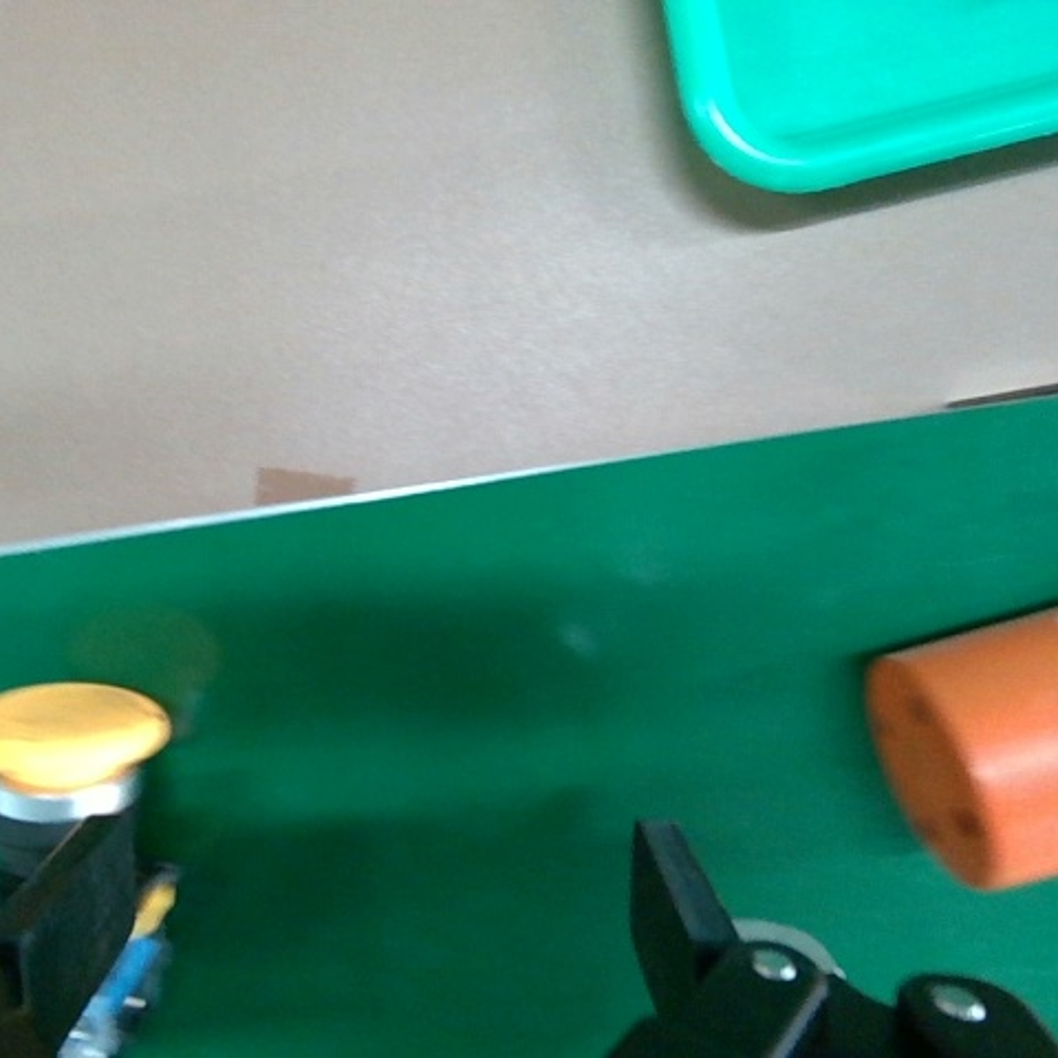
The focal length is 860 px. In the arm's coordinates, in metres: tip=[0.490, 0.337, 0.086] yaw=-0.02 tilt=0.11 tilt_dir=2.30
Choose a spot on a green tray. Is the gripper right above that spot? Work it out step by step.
Green tray: at (433, 693)
Spot straight below the gripper: (402, 805)
Error right in the picture ≈ 0.007 m
Error up in the picture ≈ 0.025 m
Picture right, in the arm's axes = (cos(yaw), sin(yaw)) = (cos(-0.02), sin(-0.02)) = (1.000, -0.020)
Picture up, in the arm's axes = (-sin(yaw), cos(yaw)) = (0.020, 1.000)
Move = error right × picture right + error up × picture up = 0.007 × (1.000, -0.020) + 0.025 × (0.020, 1.000) = (0.007, 0.025) m
Target = tip + move = (0.490, 0.337) + (0.007, 0.025) = (0.497, 0.362) m
Length of the move = √(0.007² + 0.025²) = 0.026 m
Lined up (within 0.02 m)? 0.026 ≥ 0.02, so no
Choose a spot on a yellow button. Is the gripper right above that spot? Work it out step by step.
Yellow button: at (51, 737)
Spot straight below the gripper: (402, 805)
Error right in the picture ≈ -0.071 m
Error up in the picture ≈ 0.018 m
Picture right, in the arm's axes = (cos(yaw), sin(yaw)) = (cos(-0.02), sin(-0.02)) = (1.000, -0.020)
Picture up, in the arm's axes = (-sin(yaw), cos(yaw)) = (0.020, 1.000)
Move = error right × picture right + error up × picture up = -0.071 × (1.000, -0.020) + 0.018 × (0.020, 1.000) = (-0.071, 0.019) m
Target = tip + move = (0.490, 0.337) + (-0.071, 0.019) = (0.419, 0.356) m
Length of the move = √((-0.071)² + 0.019²) = 0.073 m
Lined up (within 0.02 m)? 0.073 ≥ 0.02, so no
